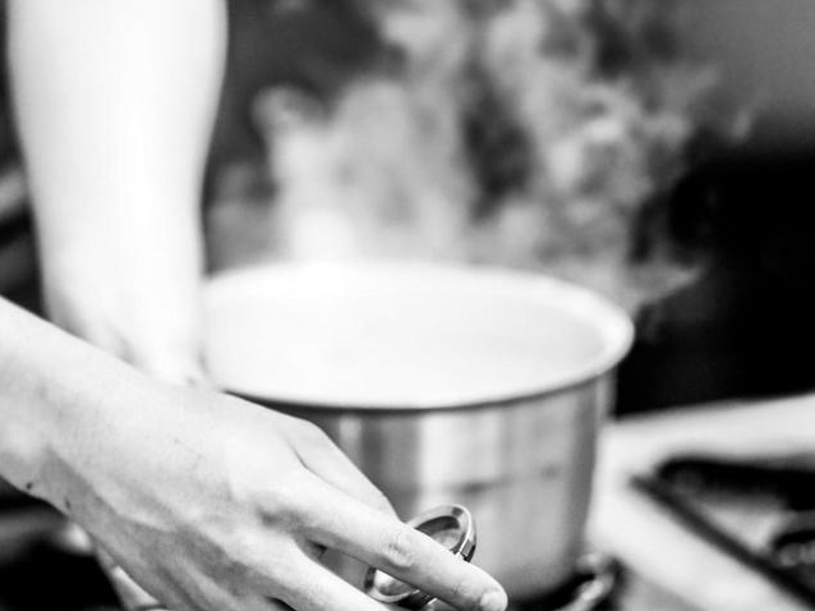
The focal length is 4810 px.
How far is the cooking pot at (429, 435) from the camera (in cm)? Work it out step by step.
Opposite edges: (206, 344), (631, 344)
True size ≈ 20.3 cm
Apparent size = 631 − 206 = 425 px
Distance = focal length × true size ÷ apparent size = 4810 × 20.3 ÷ 425 = 229.7 cm
